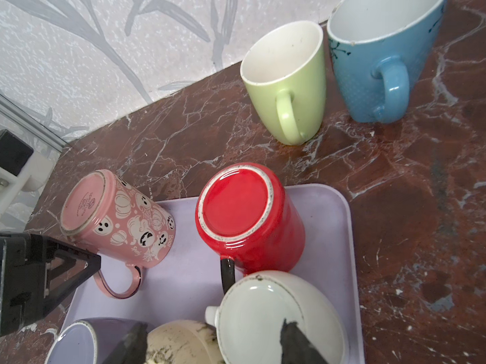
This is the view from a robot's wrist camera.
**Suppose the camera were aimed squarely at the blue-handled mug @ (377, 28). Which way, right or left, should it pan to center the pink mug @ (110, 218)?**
Left

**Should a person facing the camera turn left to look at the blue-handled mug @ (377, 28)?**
Yes

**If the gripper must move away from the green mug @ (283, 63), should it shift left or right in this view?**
Left

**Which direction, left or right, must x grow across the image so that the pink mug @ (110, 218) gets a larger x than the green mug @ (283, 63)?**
Left

